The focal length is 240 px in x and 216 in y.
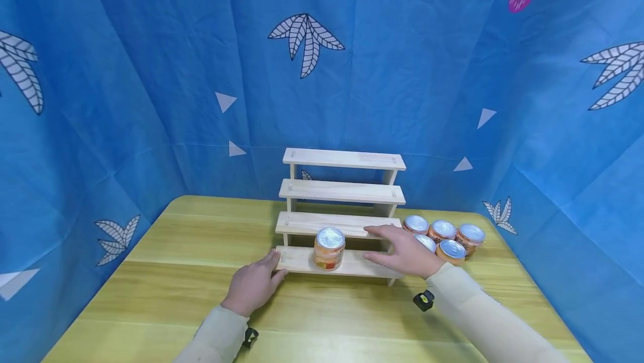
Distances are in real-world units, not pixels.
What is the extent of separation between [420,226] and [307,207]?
330 millimetres

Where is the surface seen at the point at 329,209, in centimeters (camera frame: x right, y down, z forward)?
(3.1, 9.7, 76.4)

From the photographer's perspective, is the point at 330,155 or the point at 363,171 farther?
the point at 363,171

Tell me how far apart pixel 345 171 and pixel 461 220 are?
15.06 inches

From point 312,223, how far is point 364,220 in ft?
0.405

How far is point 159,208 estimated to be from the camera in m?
0.716

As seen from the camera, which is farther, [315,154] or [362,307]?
[315,154]

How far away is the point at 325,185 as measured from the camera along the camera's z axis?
59.6cm

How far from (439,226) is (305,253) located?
342 millimetres

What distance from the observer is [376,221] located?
0.576m

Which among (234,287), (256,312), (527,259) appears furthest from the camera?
(527,259)

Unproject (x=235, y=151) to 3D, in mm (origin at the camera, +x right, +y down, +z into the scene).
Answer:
(-234, -91, 674)

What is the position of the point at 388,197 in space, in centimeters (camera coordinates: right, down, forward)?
(16.4, 4.4, 58.8)

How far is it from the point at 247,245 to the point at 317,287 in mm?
222

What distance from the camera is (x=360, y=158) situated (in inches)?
23.82

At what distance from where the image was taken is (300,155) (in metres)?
0.606

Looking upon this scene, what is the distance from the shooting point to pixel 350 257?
576 mm

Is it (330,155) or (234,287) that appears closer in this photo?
(234,287)

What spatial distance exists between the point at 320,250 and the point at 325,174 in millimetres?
282

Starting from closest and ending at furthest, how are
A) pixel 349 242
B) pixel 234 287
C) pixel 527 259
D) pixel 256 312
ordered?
pixel 234 287, pixel 256 312, pixel 527 259, pixel 349 242

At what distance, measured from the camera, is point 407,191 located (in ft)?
2.481

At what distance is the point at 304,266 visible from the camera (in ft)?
1.787

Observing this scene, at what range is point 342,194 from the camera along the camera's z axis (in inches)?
23.09
